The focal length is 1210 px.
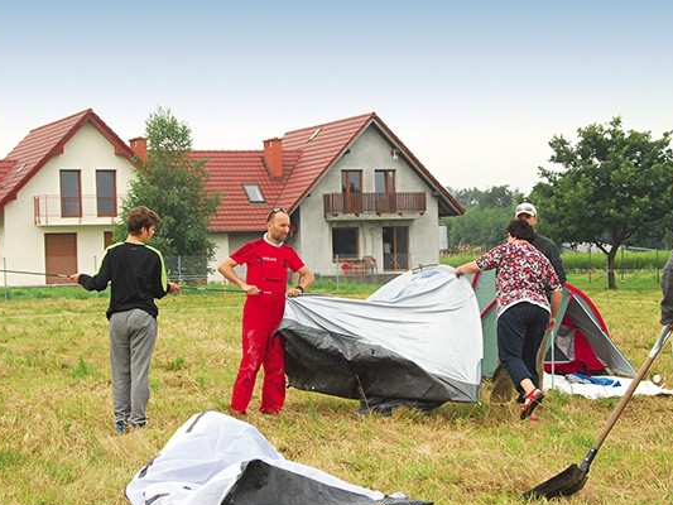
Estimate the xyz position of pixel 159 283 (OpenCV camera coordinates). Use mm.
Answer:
(-1427, 250, 9766)

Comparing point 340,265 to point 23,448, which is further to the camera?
point 340,265

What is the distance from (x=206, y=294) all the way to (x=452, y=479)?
25.9 meters

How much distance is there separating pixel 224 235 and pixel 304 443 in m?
38.0

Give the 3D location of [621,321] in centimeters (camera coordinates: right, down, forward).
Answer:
(480, 116, 2026)

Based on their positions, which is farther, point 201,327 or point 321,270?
point 321,270

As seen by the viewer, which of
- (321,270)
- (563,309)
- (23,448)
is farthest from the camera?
(321,270)

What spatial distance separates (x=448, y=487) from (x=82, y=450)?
2.90 metres

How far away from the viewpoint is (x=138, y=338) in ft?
31.5

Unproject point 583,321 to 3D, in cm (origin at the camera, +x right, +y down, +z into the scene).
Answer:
(265, 74, 1290)

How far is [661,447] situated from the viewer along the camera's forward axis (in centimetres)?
828

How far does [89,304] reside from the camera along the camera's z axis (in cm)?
2788

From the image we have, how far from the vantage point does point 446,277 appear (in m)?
11.1

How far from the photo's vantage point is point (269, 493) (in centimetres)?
641

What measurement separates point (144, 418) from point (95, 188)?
119ft

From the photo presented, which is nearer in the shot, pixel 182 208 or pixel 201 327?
pixel 201 327

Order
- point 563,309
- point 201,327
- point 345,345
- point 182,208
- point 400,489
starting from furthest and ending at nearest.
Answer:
point 182,208 → point 201,327 → point 563,309 → point 345,345 → point 400,489

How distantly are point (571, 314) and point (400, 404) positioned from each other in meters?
3.56

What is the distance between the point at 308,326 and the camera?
1034 cm

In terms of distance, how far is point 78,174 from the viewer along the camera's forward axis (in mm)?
44924

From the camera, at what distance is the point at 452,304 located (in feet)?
35.3

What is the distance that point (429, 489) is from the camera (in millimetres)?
7070

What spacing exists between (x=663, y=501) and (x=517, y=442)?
198 centimetres
